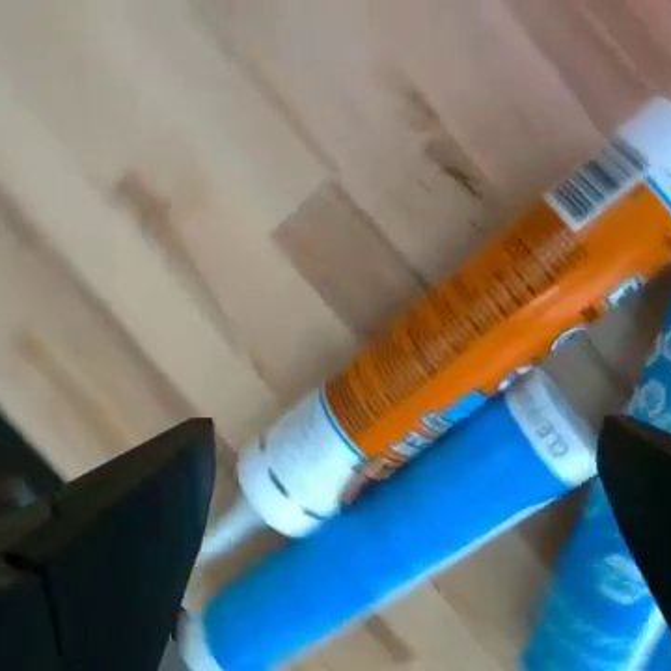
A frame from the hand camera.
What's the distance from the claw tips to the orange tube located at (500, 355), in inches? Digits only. 4.4
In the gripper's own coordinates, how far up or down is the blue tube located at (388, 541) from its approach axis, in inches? down: 4.3
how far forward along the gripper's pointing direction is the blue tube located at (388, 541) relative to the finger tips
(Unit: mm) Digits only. 103
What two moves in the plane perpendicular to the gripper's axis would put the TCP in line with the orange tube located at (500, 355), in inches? right: 1.5, then down: 1.0
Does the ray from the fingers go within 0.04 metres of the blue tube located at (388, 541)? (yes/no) no
